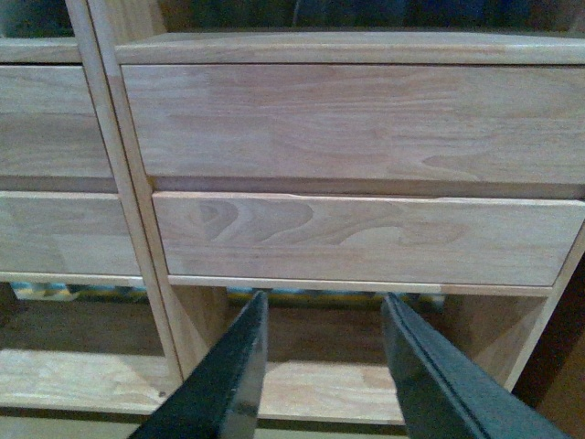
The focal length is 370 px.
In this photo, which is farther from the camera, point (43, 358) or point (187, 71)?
point (43, 358)

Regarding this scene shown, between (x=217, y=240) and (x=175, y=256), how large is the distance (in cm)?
7.1

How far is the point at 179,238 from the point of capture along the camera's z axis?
1.638ft

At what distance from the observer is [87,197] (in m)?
0.475

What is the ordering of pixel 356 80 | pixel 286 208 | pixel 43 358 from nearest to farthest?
pixel 356 80 → pixel 286 208 → pixel 43 358

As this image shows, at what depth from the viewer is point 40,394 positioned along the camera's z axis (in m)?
0.753

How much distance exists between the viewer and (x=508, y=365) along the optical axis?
61.0cm

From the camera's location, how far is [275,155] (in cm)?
42.4

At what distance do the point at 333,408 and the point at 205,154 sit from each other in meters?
0.556

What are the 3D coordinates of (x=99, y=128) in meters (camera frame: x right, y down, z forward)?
(-0.225, -0.111, 0.421)

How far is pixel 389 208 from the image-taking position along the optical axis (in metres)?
0.452

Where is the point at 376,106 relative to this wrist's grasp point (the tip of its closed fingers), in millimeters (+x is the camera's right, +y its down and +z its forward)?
(81, -147, 285)

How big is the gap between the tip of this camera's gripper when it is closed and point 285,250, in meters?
0.397

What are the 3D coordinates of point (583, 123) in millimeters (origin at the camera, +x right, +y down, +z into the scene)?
(310, -107, 384)

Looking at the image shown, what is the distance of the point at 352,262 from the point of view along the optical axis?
1.644ft

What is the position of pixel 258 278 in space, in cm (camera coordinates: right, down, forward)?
(-5.0, 7.9, 52.8)

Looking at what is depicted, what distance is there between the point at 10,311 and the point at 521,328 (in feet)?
3.808

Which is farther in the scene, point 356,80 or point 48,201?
point 48,201

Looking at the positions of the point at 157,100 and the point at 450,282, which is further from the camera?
the point at 450,282

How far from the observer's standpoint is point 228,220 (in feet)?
1.570

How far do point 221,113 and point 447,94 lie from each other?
0.241 m

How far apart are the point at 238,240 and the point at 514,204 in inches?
13.82

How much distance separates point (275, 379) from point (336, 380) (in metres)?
0.129

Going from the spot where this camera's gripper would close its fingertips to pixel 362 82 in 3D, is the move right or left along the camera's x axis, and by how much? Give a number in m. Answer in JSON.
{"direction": "right", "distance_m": 0.064}

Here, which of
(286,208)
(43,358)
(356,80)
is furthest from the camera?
(43,358)

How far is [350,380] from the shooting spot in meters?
0.760

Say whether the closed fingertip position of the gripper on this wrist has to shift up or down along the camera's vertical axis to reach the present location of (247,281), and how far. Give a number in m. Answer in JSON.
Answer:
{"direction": "down", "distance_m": 0.061}
